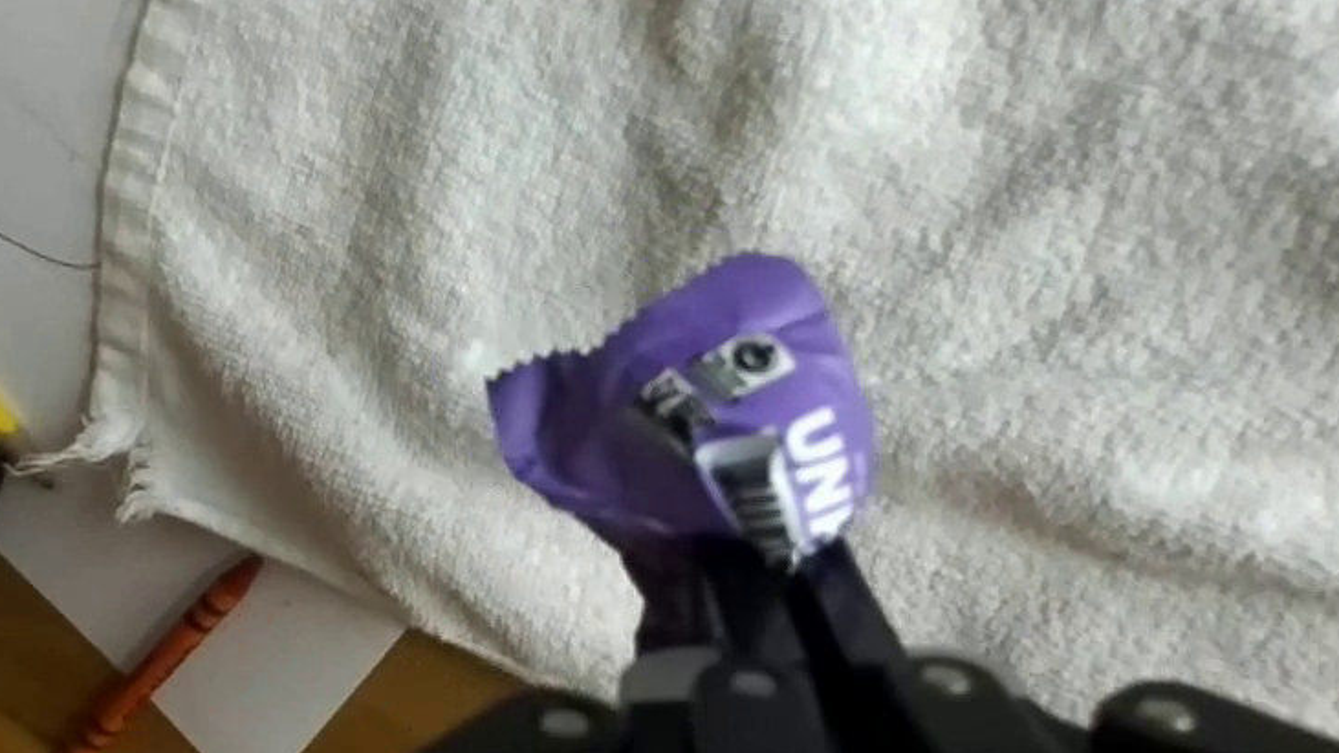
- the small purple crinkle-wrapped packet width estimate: 38 mm
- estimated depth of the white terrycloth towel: 225 mm
